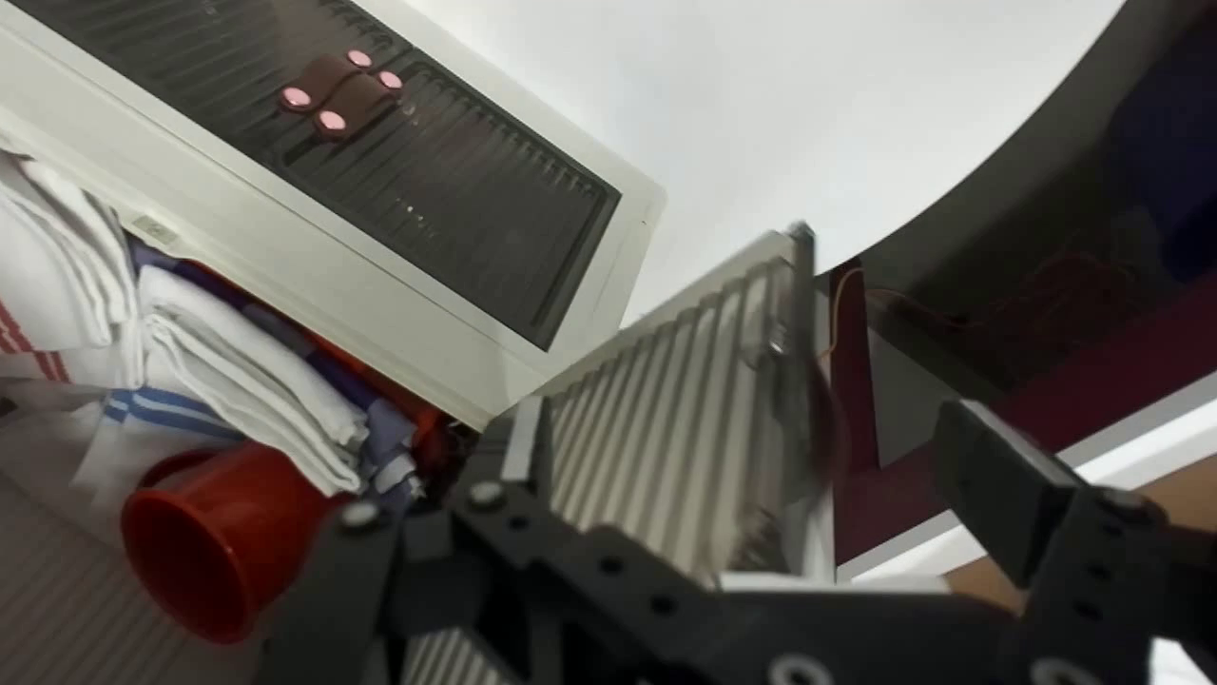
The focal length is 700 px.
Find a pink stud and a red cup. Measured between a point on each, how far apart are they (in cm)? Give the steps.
Pink stud: at (298, 101), depth ≈ 41.5 cm
Red cup: at (217, 526), depth ≈ 32.1 cm
Difference across the image ≈ 22.8 cm
Depth difference = 41.5 - 32.1 = 9.4 cm
Total distance = √(difference across the image² + depth difference²) = √(22.8² + 9.4²) = 24.7 cm
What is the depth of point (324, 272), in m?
0.354
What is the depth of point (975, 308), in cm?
135.4
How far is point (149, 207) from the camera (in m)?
0.329
